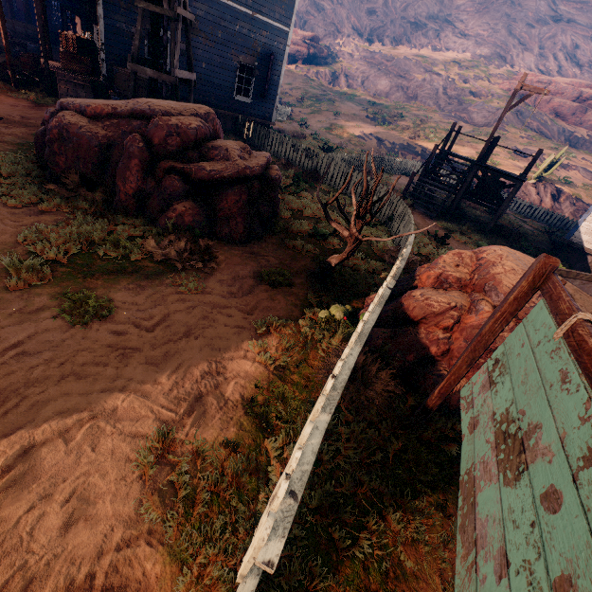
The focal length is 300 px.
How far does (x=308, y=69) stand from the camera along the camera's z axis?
45092mm

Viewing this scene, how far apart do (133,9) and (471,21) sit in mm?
69788

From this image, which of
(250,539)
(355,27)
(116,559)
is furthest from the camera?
(355,27)

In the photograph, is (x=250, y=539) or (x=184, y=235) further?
(x=184, y=235)

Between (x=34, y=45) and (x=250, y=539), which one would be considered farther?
(x=34, y=45)

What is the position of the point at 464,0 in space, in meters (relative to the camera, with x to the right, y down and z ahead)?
(30.98, -54.26, 55.35)

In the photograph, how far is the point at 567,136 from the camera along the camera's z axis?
35664 mm

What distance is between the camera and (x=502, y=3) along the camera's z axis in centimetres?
5366

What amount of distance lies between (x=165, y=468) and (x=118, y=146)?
595cm

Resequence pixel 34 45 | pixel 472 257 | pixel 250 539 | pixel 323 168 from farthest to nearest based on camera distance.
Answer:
1. pixel 34 45
2. pixel 323 168
3. pixel 472 257
4. pixel 250 539

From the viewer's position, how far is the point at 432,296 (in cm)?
424

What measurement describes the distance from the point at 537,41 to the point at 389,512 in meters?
78.2

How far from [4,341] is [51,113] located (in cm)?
523

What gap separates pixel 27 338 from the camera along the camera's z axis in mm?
3307

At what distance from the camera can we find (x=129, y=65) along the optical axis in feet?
28.2

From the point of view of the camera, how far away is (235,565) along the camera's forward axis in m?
2.24

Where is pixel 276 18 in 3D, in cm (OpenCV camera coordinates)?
(-92, -1286, 1399)

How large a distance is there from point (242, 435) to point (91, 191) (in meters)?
5.66

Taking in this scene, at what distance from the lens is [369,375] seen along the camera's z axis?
3843 millimetres

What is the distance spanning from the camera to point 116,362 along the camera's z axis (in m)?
3.35

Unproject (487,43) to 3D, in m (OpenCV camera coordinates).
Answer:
(33.24, -43.90, 52.36)

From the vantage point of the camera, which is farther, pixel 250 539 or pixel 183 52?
pixel 183 52

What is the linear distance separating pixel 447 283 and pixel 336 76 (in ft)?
174
